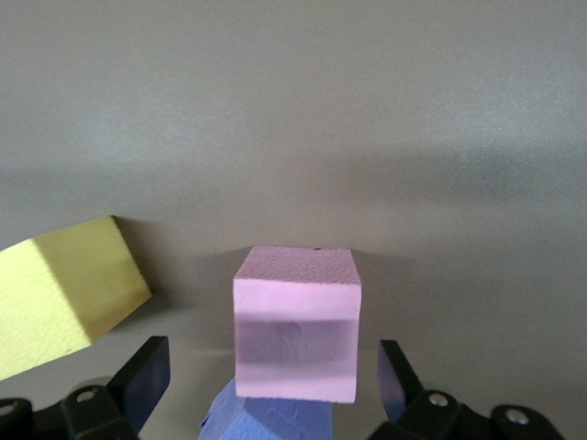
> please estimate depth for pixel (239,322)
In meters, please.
0.170 m.
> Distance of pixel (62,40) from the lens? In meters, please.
0.207 m.
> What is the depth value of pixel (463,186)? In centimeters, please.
21.0 cm.
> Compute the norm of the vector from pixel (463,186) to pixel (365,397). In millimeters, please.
153 mm.
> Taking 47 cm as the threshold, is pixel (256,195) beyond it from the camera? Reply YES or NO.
NO.
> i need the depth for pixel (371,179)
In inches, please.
8.3 in.
